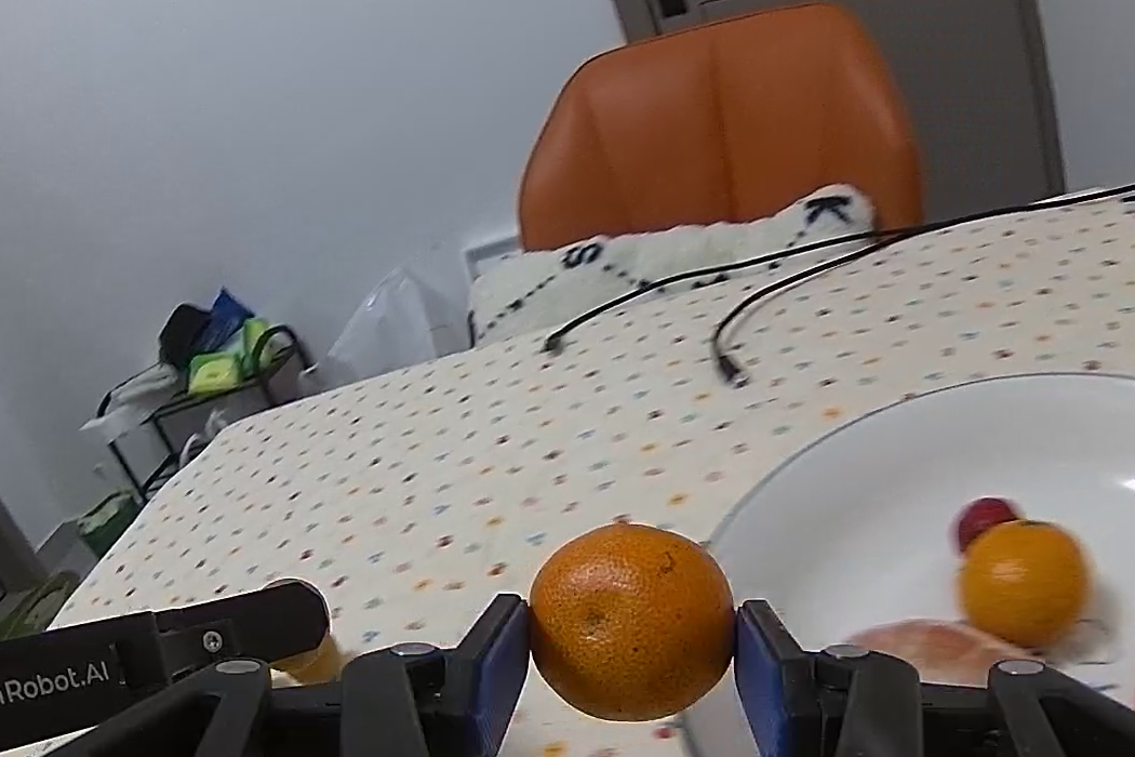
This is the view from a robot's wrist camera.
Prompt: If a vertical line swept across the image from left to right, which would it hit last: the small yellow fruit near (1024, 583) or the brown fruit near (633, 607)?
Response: the small yellow fruit

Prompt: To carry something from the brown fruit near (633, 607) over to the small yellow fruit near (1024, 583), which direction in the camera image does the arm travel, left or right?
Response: right

